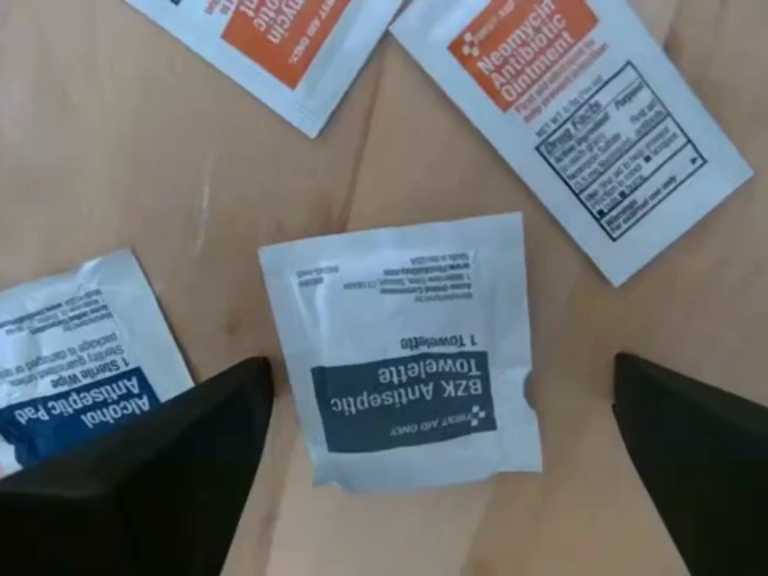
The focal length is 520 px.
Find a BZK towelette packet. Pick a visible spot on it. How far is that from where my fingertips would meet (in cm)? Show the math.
Where the fingertips would meet: pixel (447, 383), depth ≈ 11.0 cm
BZK towelette packet: pixel (404, 352), depth ≈ 10.4 cm
Ahead = object depth - fingertip depth = 10.4 - 11.0 = -0.6 cm
Right of the fingertips ≈ -0.9 cm
Down from the fingertips ≈ -0.7 cm
Distance = √(ahead² + right² + down²) = √((-0.6)² + (-0.9)² + (-0.7)²) = 1.3 cm
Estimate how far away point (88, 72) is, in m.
0.09
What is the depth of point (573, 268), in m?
0.10
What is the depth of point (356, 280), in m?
0.10
